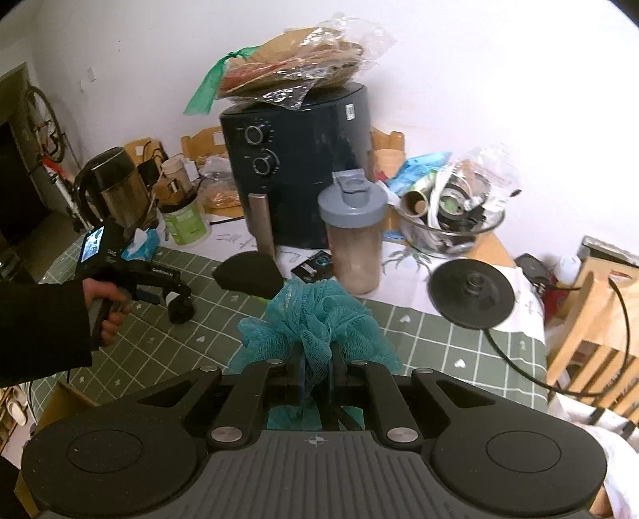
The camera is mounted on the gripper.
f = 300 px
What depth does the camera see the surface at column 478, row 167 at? About 47.6cm.
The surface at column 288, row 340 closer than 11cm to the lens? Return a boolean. False
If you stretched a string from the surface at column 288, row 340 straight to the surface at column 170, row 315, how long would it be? About 38.9cm.
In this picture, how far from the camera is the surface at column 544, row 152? About 48.7cm.
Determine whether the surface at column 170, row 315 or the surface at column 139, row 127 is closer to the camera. The surface at column 170, row 315.
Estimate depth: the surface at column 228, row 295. About 50.5cm.
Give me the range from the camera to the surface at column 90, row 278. About 30.9cm.
